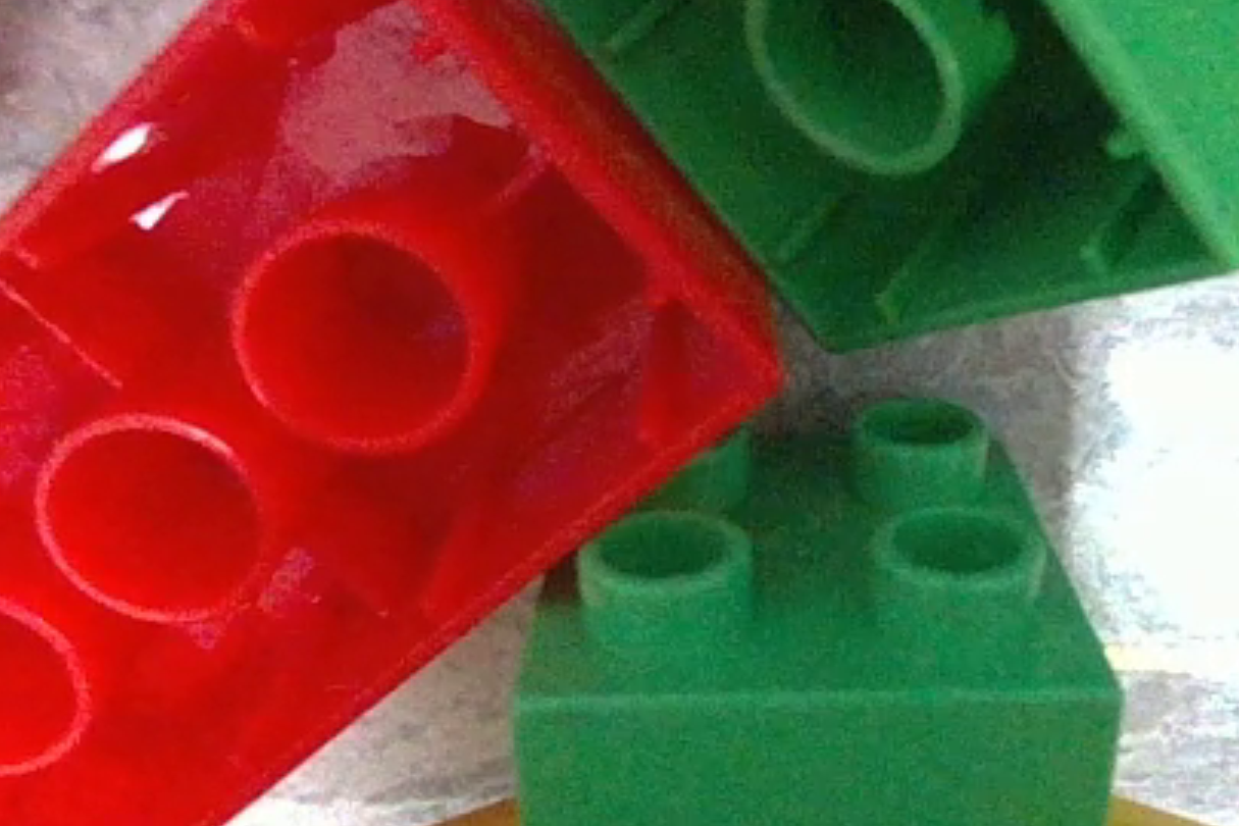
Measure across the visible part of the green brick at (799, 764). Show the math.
Real span ≈ 3.1 cm
Edges: (518, 764), (1115, 764)
Span in the image = 1115 - 518 = 597 px
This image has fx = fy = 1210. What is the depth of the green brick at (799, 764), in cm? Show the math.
Distance from the camera = focal length * real span / span in the image = 1210 * 3.1 / 597 = 6.3 cm
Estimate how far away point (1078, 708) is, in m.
0.061
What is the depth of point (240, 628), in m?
0.077
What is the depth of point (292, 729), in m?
0.072
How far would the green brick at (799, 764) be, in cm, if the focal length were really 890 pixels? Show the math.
Distance from the camera = focal length * real span / span in the image = 890 * 3.1 / 597 = 4.6 cm
